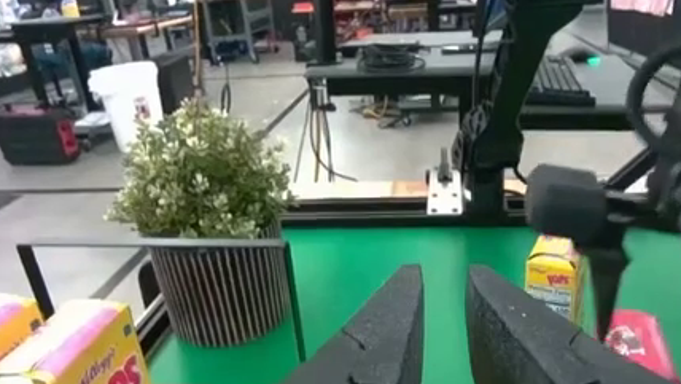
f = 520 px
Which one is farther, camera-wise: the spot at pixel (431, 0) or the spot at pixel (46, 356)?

spot at pixel (431, 0)

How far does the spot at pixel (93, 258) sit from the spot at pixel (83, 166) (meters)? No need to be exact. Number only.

1.5

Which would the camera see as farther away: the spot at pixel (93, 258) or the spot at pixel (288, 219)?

spot at pixel (93, 258)

